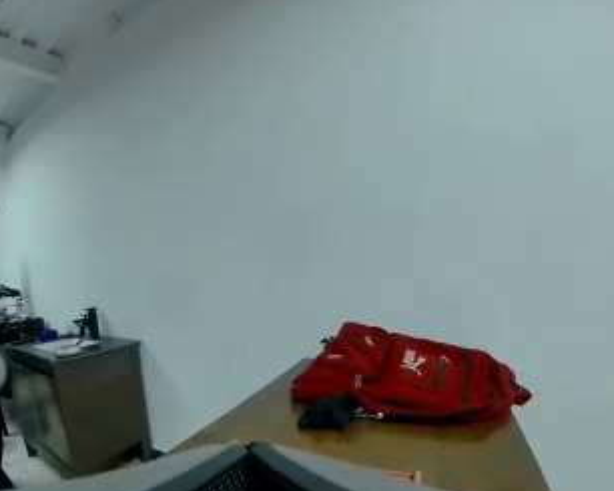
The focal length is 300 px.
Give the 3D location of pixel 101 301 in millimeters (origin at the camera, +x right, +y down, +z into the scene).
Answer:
(-1167, 287, 1462)

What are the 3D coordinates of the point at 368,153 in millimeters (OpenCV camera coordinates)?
(198, -297, 991)

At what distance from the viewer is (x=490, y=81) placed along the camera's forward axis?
87.4 cm

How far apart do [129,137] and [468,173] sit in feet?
5.026

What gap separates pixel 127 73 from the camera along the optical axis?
147.8 centimetres

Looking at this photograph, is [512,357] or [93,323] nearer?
[512,357]

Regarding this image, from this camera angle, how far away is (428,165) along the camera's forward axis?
36.49 inches

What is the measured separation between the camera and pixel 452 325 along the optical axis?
0.865m

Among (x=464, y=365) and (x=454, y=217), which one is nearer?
(x=464, y=365)

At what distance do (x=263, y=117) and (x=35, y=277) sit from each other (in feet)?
7.282

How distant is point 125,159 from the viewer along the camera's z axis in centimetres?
142.3

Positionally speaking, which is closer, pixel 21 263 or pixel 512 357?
pixel 512 357

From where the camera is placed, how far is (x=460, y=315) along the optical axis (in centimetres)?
86.1

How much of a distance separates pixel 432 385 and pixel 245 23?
149.4cm

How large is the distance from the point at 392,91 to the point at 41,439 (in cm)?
224.4

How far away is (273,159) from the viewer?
43.55 inches

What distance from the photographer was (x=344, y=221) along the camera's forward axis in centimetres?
100.4

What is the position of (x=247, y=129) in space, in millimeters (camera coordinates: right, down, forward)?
(-217, -456, 1155)

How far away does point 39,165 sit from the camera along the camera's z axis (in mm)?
1868

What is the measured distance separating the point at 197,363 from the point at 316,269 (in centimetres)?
67.4

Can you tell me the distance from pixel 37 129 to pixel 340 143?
258.5 cm

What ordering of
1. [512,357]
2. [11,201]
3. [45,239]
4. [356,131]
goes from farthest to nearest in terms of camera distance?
1. [11,201]
2. [45,239]
3. [356,131]
4. [512,357]

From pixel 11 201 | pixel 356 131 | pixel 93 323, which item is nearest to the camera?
pixel 356 131
